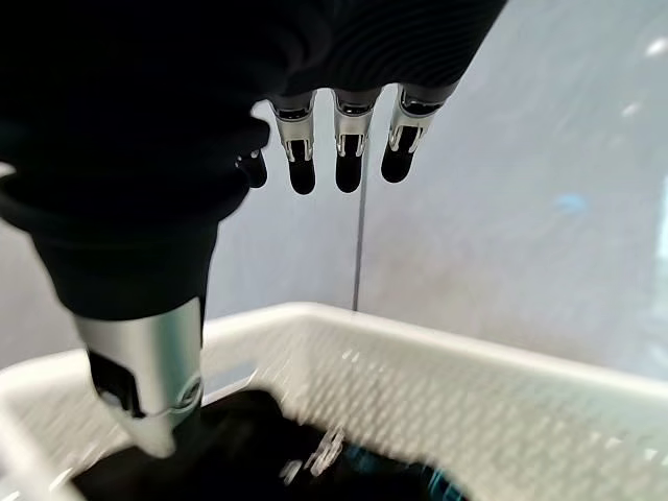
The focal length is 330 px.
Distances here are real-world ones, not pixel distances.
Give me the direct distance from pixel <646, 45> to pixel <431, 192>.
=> About 29.7 cm.
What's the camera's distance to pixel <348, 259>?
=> About 61.9 cm.
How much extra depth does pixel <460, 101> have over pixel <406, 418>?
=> About 21.1 cm.
